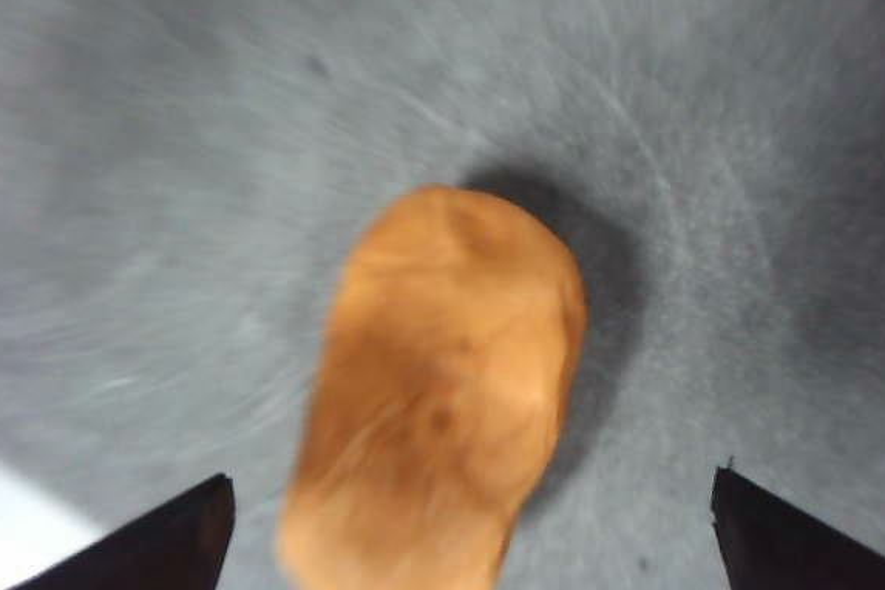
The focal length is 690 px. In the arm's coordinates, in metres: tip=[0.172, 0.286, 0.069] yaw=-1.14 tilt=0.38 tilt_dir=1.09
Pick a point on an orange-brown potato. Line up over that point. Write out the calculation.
Orange-brown potato: at (457, 314)
Spot straight below the gripper: (479, 493)
Gap right in the image ≈ -0.005 m
Gap up in the image ≈ 0.032 m
Image right, in the arm's axes = (cos(yaw), sin(yaw)) = (cos(-1.14), sin(-1.14)) = (0.418, -0.909)
Image up, in the arm's axes = (-sin(yaw), cos(yaw)) = (0.909, 0.418)
Move = gap right × image right + gap up × image up = -0.005 × (0.418, -0.909) + 0.032 × (0.909, 0.418) = (0.027, 0.018) m
Target = tip + move = (0.172, 0.286) + (0.027, 0.018) = (0.199, 0.304) m
Length of the move = √(0.027² + 0.018²) = 0.032 m
Lined up before the move (within 0.02 m)? 0.032 ≥ 0.02, so no
